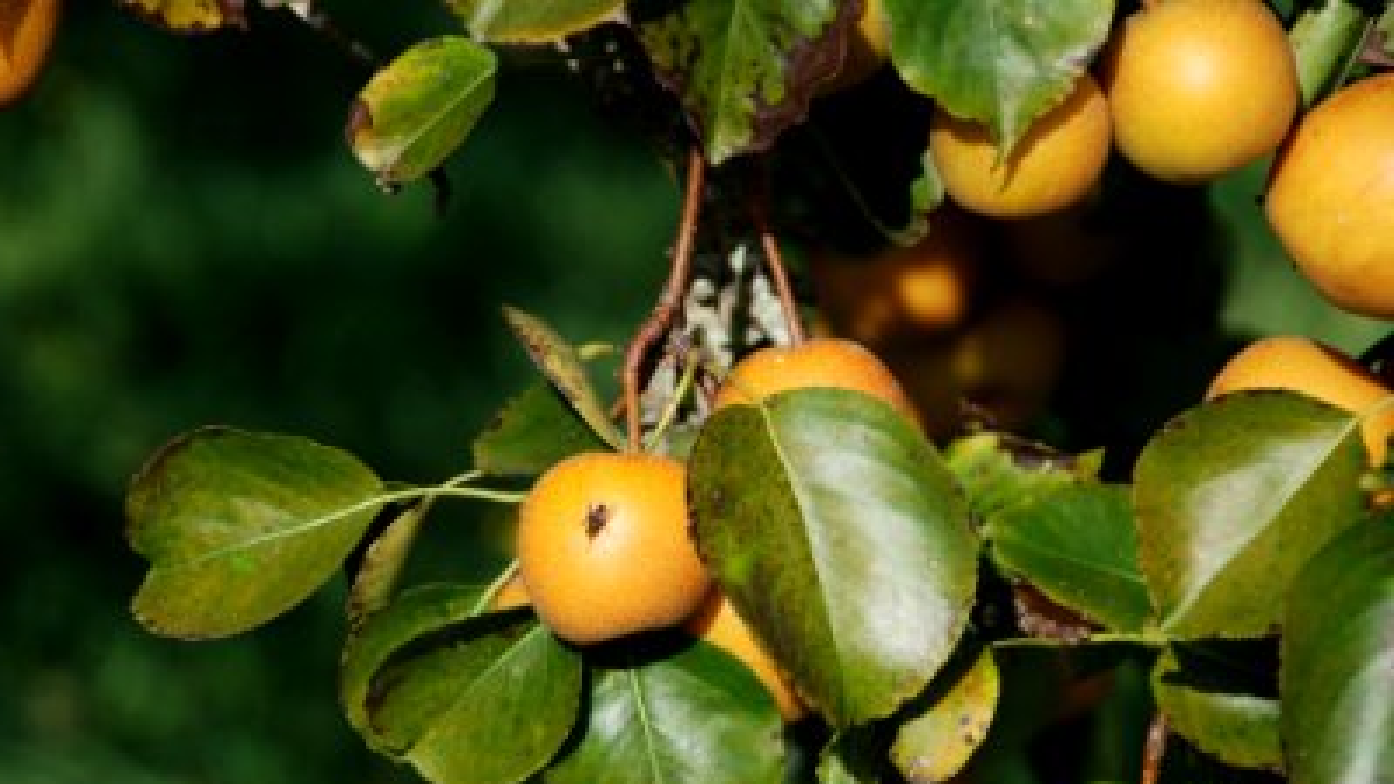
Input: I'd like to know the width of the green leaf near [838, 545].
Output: Approx. 2.3 inches
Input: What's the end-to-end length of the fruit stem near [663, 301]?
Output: Approx. 3.0 inches
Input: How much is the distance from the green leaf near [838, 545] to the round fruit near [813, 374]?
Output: Approx. 2.3 inches
